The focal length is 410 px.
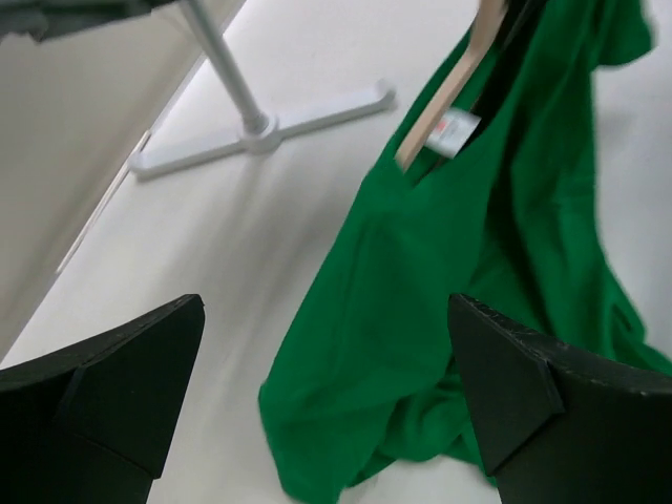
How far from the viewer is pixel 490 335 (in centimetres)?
10.8

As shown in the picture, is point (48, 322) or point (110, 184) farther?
point (110, 184)

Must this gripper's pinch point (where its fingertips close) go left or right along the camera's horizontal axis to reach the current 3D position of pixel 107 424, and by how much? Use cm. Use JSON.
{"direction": "left", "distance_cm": 4.5}

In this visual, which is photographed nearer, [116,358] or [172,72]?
[116,358]

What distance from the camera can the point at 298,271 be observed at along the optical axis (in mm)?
483

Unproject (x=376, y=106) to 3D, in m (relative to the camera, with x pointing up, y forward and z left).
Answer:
(0.198, 0.537, -0.049)

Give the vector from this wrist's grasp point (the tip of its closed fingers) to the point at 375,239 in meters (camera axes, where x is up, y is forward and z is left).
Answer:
(0.026, 0.073, -0.026)

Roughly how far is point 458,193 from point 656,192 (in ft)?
1.064

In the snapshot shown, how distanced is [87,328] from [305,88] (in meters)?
0.429

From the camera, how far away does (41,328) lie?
0.520 metres

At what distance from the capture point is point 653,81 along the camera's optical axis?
0.493 metres

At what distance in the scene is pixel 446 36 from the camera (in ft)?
1.888

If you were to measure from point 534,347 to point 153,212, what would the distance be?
55.4 centimetres

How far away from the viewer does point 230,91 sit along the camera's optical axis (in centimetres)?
47.4

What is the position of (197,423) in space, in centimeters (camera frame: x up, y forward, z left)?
(-17.8, 43.9, 15.2)

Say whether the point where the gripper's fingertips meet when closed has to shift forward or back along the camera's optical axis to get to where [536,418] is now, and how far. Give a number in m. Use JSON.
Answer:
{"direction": "back", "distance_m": 0.065}

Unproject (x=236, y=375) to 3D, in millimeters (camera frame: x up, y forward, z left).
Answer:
(-129, 451, 112)

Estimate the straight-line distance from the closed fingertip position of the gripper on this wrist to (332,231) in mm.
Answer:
348

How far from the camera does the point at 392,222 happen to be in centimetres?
22.1

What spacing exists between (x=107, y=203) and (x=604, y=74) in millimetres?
680

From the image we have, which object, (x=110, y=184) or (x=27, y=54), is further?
(x=110, y=184)

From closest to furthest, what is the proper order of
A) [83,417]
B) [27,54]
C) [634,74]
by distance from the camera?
[83,417] < [27,54] < [634,74]

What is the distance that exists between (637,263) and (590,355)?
420 mm

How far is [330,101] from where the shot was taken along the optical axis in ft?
1.789

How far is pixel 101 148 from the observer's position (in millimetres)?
581

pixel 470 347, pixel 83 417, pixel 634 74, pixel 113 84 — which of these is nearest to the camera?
pixel 83 417

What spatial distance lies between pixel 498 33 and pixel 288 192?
0.341m
